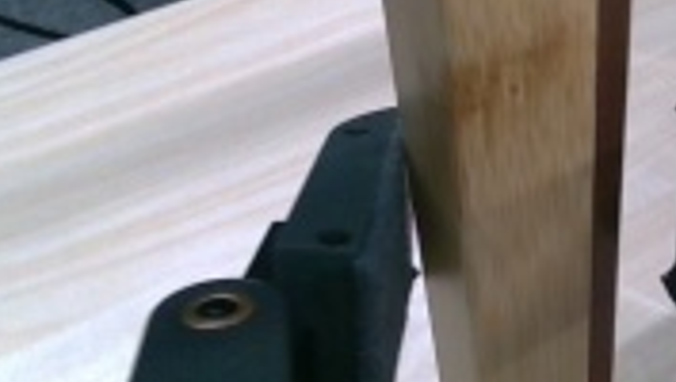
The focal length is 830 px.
pixel x=78, y=185 depth (from camera) (inches): 11.9
pixel x=166, y=227 to pixel x=192, y=250 straight line (inches): 0.5
pixel x=192, y=250 z distance from camera (inches): 11.2
camera range to pixel x=166, y=227 (inches): 11.5
distance from pixel x=303, y=101 to pixel x=78, y=185 (inches): 3.3
pixel x=269, y=85 depth (from camera) (inches): 12.8
